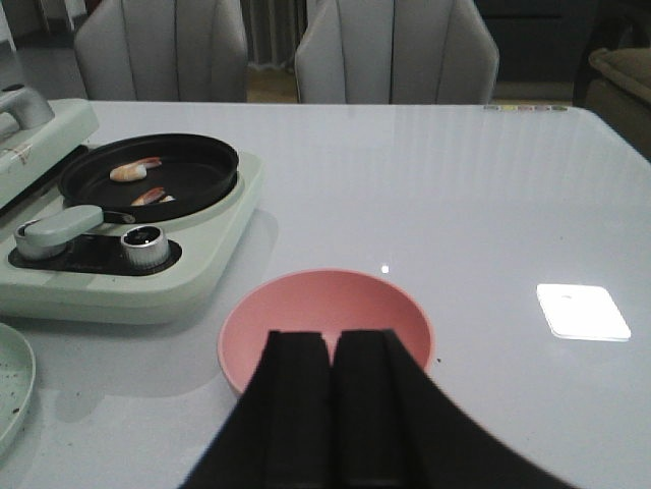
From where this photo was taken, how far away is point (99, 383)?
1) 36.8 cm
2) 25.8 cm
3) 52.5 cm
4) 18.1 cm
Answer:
1
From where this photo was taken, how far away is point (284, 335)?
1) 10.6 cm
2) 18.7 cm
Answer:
1
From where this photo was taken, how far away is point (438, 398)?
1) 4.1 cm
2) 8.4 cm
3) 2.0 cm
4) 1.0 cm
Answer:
2
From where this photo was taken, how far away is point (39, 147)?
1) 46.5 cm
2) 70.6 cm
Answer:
1
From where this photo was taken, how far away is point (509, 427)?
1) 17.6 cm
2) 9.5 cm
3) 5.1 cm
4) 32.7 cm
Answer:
4
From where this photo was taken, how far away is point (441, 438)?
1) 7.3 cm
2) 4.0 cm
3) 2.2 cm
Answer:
1
